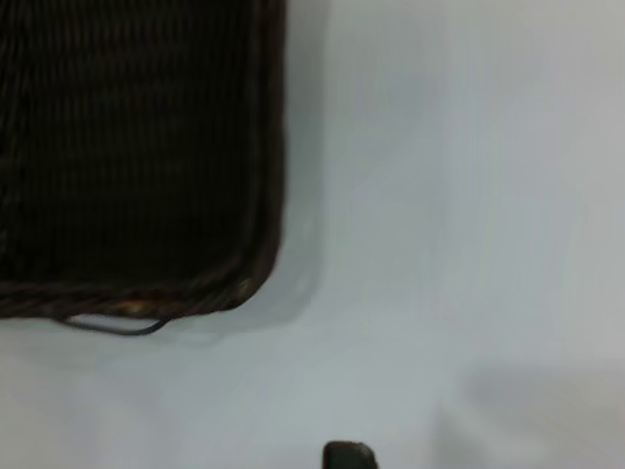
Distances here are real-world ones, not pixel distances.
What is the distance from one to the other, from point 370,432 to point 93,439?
14.6 centimetres

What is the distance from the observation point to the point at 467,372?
41.3 cm

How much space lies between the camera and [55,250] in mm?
455

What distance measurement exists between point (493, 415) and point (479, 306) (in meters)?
0.05

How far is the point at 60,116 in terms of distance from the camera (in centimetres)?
46.9

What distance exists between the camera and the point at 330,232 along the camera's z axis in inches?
17.19

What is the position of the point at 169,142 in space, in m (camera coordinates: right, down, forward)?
(-0.079, -0.051, 0.458)

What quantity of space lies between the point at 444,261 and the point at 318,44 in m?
0.14

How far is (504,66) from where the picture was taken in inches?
17.53

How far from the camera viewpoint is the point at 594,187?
0.42 m

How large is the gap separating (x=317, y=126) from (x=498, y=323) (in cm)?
14.0

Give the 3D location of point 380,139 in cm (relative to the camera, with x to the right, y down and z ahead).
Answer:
(3.5, -5.0, 44.4)

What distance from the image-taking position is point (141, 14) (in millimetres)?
478

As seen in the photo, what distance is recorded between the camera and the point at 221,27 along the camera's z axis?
18.43 inches

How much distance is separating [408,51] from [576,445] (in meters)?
0.22

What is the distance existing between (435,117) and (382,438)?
0.551ft

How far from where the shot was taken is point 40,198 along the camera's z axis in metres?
0.46

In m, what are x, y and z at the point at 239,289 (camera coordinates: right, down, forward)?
(-0.030, 0.023, 0.338)
